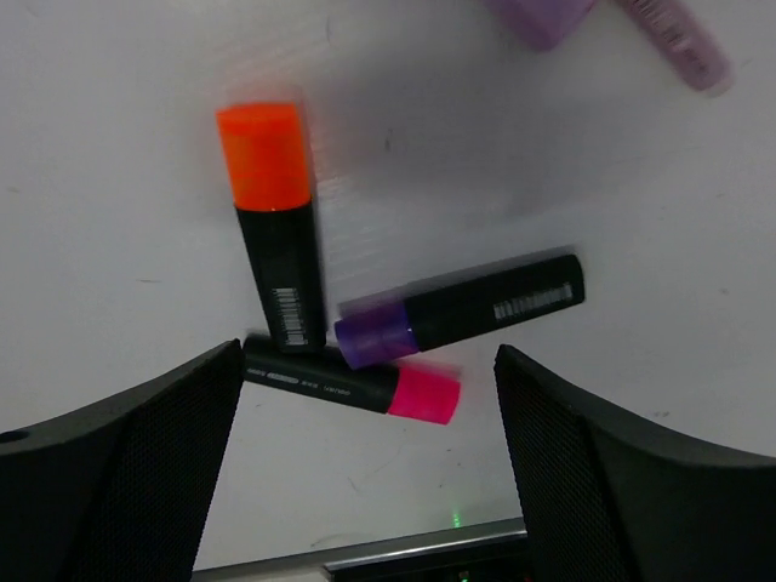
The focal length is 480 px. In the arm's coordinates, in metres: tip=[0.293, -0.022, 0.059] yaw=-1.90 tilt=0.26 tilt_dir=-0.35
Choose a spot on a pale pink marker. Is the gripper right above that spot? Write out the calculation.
Pale pink marker: at (683, 41)
Going straight down, the gripper lands at: (372, 261)
Gap right in the picture ≈ 0.096 m
Gap up in the picture ≈ 0.081 m
Picture right, in the arm's axes = (cos(yaw), sin(yaw)) = (cos(-1.90), sin(-1.90)) = (-0.323, -0.946)
Picture up, in the arm's axes = (-sin(yaw), cos(yaw)) = (0.946, -0.323)
Move = gap right * picture right + gap up * picture up = 0.096 * (-0.323, -0.946) + 0.081 * (0.946, -0.323) = (0.046, -0.117) m
Target = tip + move = (0.293, -0.022) + (0.046, -0.117) = (0.339, -0.139) m
Length of the move = sqrt(0.046^2 + (-0.117)^2) = 0.126 m
Lined up (within 0.02 m)? 0.126 >= 0.02, so no
